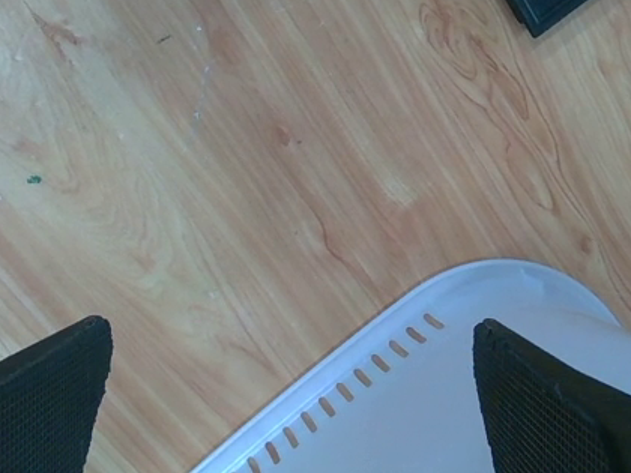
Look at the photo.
By my estimate, the spot at (x=437, y=177) is 13.4 in from the camera.
The distance from the camera to the spot at (x=481, y=186) is 13.6 in.
The spot at (x=481, y=186) lies at a distance from the spot at (x=495, y=430) of about 9.1 in.
Relative to the camera, the spot at (x=577, y=104) sits at a depth of 14.0 in.
distance from the spot at (x=102, y=174) to the spot at (x=510, y=311) is roughly 8.3 in
The distance of the spot at (x=319, y=125) from the spot at (x=577, y=104) is about 5.8 in.
Looking at the spot at (x=102, y=174) and the spot at (x=495, y=430), what sits nearer the lens is the spot at (x=495, y=430).
From the viewpoint of this photo, the spot at (x=319, y=125) is 12.7 in away.
